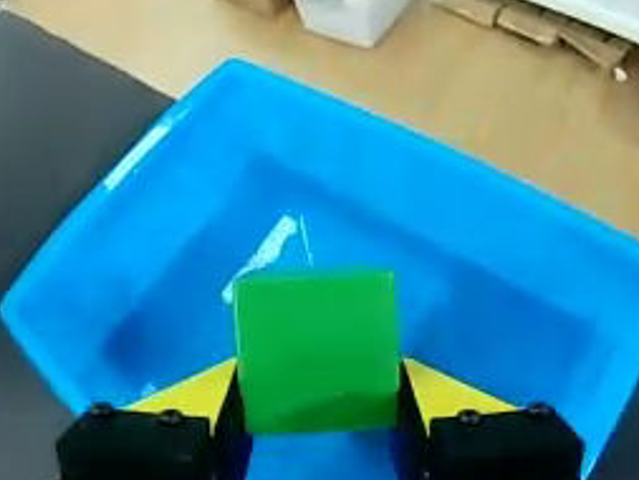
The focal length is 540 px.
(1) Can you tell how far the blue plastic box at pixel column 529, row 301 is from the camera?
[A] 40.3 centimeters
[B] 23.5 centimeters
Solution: [B]
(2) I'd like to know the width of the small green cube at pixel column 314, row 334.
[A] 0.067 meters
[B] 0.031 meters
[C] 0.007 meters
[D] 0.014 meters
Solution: [B]
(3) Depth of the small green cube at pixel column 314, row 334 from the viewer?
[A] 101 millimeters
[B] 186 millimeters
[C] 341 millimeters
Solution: [A]
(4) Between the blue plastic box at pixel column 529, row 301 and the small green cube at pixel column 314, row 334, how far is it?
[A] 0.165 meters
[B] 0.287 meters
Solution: [A]
